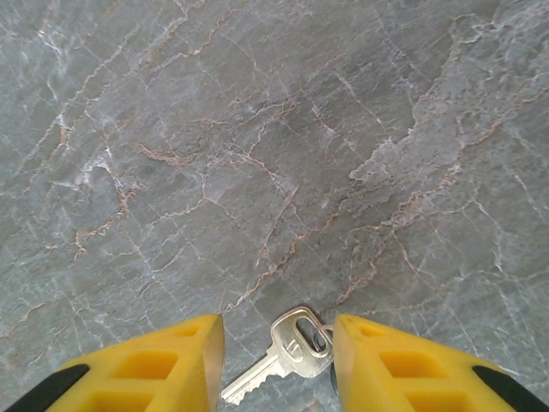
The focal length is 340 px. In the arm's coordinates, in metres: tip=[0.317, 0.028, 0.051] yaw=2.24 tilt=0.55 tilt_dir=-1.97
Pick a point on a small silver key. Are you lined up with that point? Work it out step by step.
Small silver key: at (290, 354)
Going straight down, the gripper lands at: (306, 296)
Gap right in the picture ≈ -0.007 m
Gap up in the picture ≈ -0.023 m
Picture right, in the arm's axes = (cos(yaw), sin(yaw)) = (cos(2.24), sin(2.24)) = (-0.620, 0.784)
Picture up, in the arm's axes = (-sin(yaw), cos(yaw)) = (-0.784, -0.620)
Move = gap right × picture right + gap up × picture up = -0.007 × (-0.620, 0.784) + (-0.023) × (-0.784, -0.620) = (0.022, 0.009) m
Goal = tip + move = (0.317, 0.028) + (0.022, 0.009) = (0.339, 0.037) m
Length of the move = √(0.022² + 0.009²) = 0.024 m
Lined up (within 0.02 m)? 0.024 ≥ 0.02, so no
